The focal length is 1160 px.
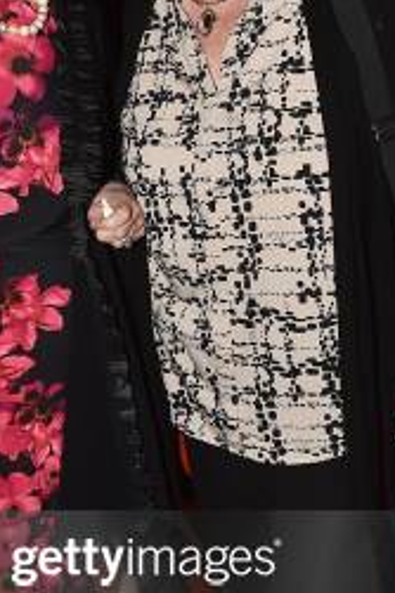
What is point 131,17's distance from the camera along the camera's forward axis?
1720 mm

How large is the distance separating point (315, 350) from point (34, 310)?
15.9 inches

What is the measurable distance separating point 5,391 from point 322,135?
578 mm

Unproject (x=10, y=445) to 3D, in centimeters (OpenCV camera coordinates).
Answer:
(-27, 22, 167)

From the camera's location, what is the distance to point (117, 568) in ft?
6.12

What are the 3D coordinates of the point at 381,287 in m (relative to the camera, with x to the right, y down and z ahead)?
(0.24, -0.01, 1.55)

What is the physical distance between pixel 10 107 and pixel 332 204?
47 centimetres

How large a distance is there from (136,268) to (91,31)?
36 cm

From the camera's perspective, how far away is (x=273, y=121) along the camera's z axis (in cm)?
148

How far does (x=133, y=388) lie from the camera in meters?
1.74

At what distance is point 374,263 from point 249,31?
1.11 feet

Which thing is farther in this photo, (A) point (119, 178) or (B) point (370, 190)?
(A) point (119, 178)

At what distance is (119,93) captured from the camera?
1.71 m

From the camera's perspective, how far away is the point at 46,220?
5.36ft

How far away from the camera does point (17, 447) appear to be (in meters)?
1.68

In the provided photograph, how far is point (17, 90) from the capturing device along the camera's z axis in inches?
63.3

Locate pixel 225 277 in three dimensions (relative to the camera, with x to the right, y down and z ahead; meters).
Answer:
(0.04, -0.03, 1.57)

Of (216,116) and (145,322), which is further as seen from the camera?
(145,322)

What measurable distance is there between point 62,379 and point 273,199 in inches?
17.4

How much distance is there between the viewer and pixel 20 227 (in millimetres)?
1616
